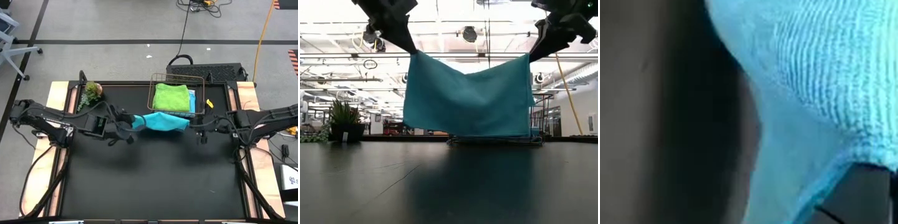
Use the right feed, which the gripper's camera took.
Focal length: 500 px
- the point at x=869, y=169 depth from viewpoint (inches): 3.5
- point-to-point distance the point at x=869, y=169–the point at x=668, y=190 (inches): 7.6
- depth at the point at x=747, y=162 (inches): 11.3
